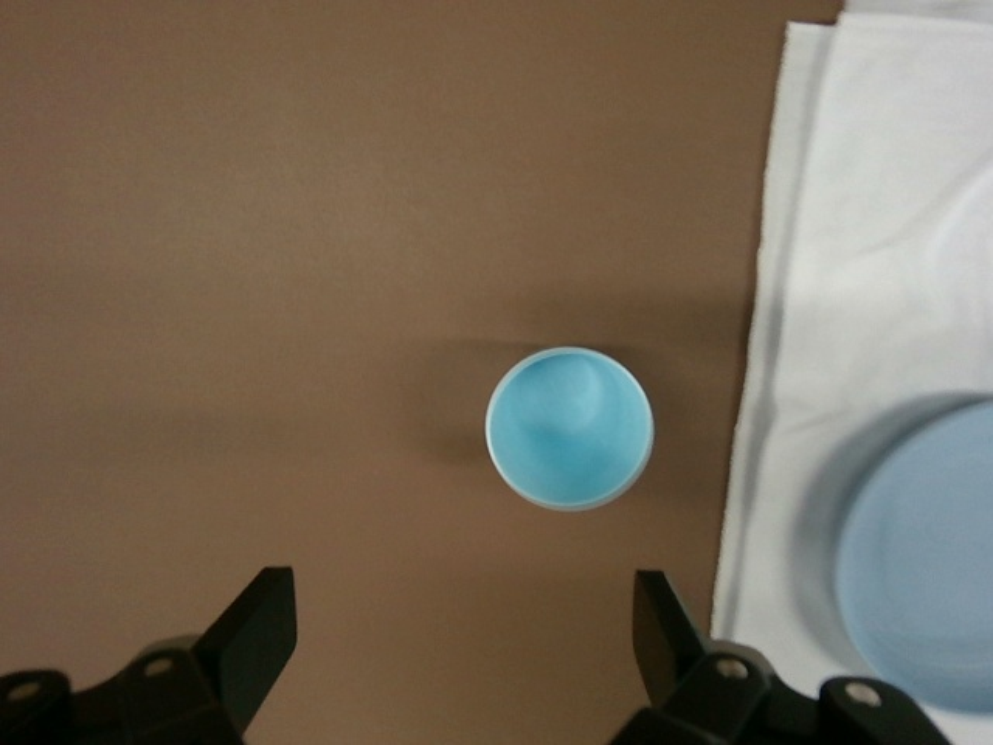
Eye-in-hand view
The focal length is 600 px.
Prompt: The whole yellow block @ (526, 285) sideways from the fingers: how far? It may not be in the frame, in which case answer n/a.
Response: n/a

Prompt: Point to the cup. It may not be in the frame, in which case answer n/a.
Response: (568, 429)

